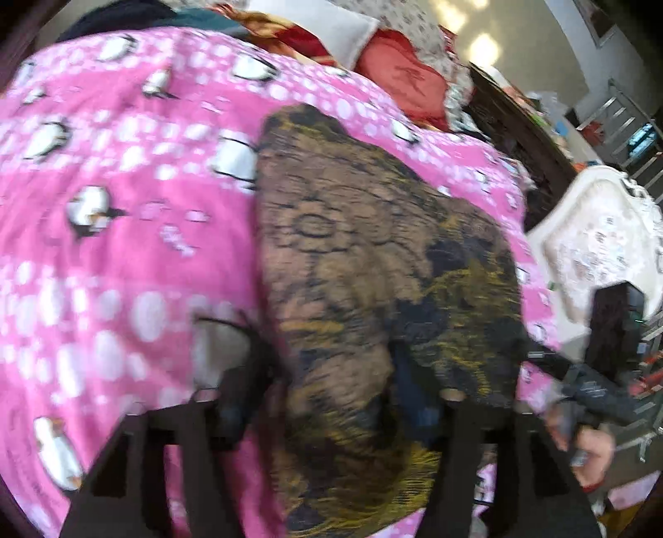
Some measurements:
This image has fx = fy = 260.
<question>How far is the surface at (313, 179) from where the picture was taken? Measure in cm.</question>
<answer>12.3 cm</answer>
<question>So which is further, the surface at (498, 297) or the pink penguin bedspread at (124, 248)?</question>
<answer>the surface at (498, 297)</answer>
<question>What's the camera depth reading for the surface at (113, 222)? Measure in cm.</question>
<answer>9.7 cm</answer>
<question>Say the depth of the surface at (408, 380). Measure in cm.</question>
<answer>8.5 cm</answer>
